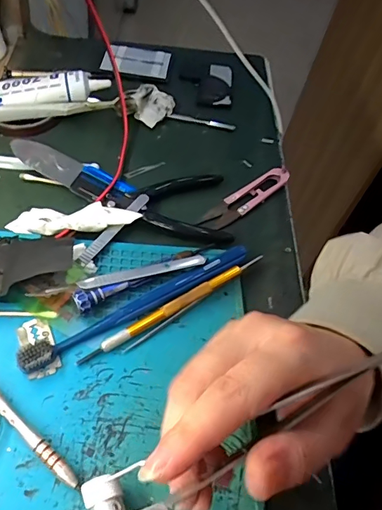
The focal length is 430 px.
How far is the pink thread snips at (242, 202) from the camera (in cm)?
38.0
